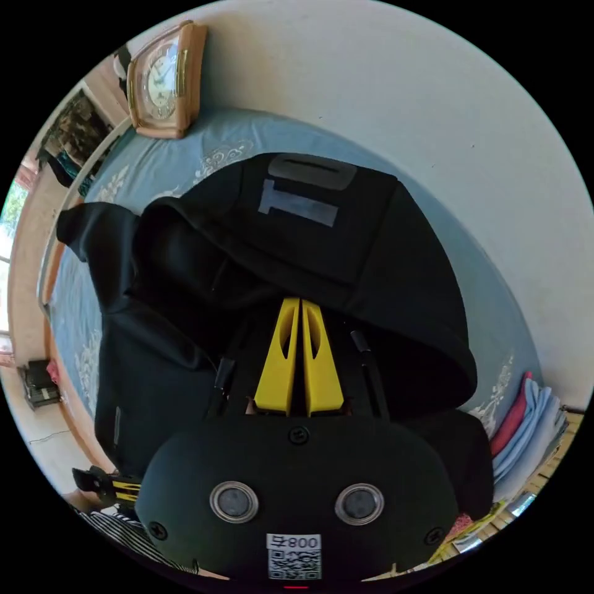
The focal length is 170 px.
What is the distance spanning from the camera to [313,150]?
0.228 m

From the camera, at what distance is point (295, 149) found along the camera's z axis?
22.8cm

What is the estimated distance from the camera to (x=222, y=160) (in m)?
0.227

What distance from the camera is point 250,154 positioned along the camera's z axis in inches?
8.96

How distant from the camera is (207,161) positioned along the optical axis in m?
0.226

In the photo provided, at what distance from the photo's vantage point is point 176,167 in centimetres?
22.5
